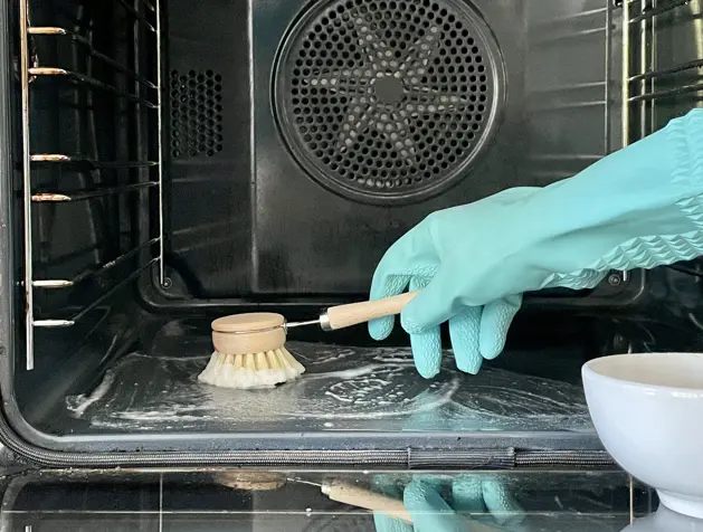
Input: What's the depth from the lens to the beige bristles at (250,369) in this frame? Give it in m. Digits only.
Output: 0.930
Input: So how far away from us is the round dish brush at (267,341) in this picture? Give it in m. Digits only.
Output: 0.942
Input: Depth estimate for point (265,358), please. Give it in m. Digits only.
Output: 0.942
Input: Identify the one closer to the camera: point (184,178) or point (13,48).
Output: point (13,48)
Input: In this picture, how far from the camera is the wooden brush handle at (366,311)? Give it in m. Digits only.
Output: 0.941
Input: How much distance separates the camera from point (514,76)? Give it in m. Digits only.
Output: 1.029
